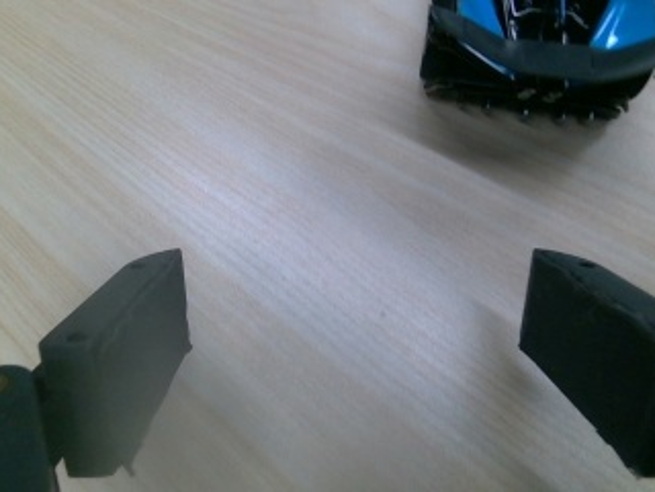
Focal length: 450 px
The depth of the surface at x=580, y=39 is 0.12 meters.
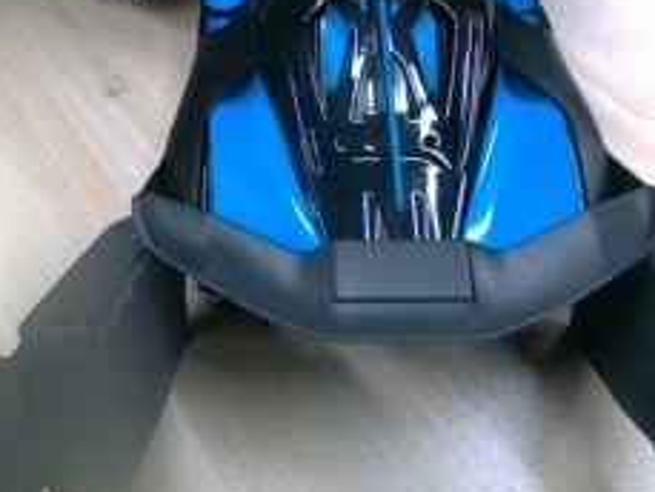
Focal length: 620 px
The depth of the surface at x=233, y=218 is 0.07 meters.
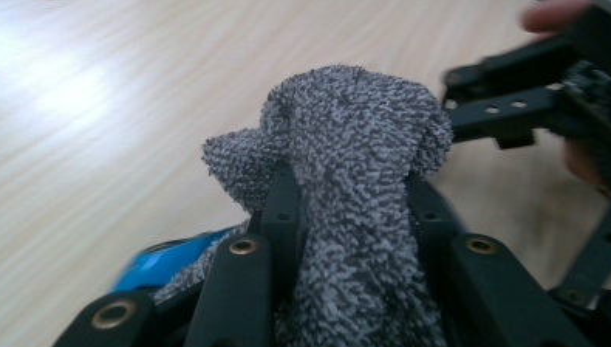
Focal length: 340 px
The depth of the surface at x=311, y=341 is 0.06 meters.
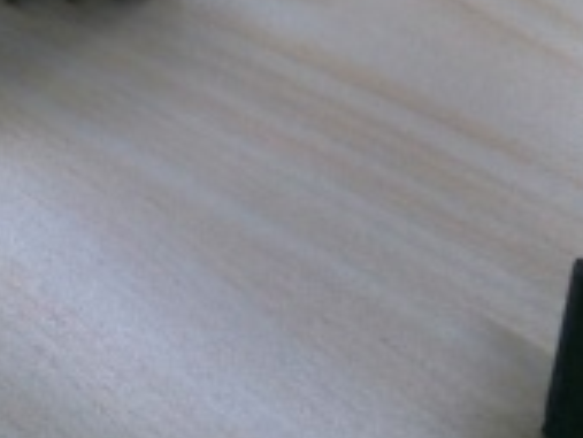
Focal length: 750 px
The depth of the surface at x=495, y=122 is 0.13 meters.
